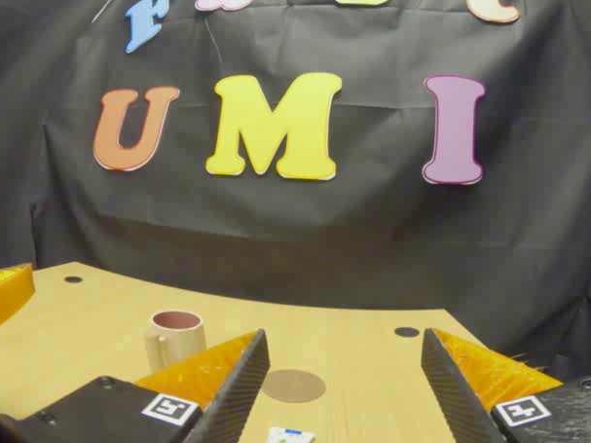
Between the round brown coaster seen at (293, 386) and pixel (135, 340), which is further from where the shot was taken?
(A) pixel (135, 340)
(B) the round brown coaster seen at (293, 386)

(A)

How far is the round brown coaster seen at (293, 386) located from the cup seen at (174, 337)?
(A) 8.9 cm
(B) 18.2 cm
(C) 37.3 cm
(D) 76.5 cm

(B)

Any idea how far pixel (356, 232) is from pixel (362, 314)?
(A) 13.4 cm
(B) 22.1 cm

(B)

camera to the cup seen at (174, 337) distance pls
(A) 37.1 cm
(B) 18.1 cm

(A)

